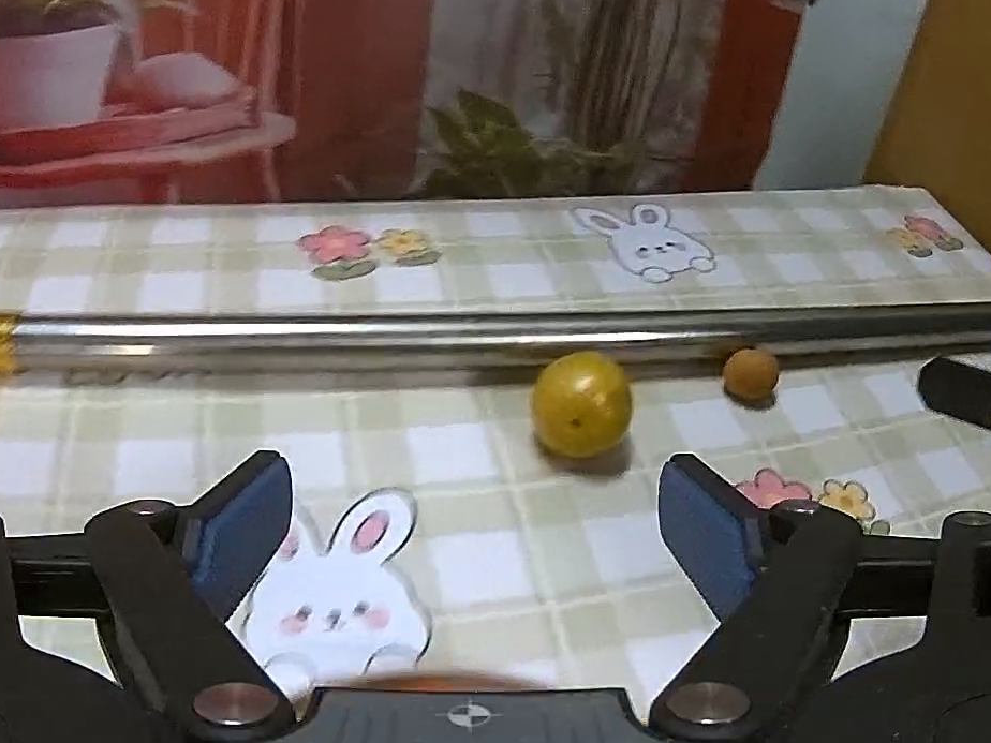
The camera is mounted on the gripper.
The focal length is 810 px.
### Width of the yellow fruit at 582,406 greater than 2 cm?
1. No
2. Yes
2

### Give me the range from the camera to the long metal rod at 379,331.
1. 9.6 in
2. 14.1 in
2

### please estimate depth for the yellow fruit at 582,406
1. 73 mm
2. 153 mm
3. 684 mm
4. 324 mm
4

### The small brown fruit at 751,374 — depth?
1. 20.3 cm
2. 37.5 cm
2

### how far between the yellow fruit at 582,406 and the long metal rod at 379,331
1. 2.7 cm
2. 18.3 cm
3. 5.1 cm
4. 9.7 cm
4

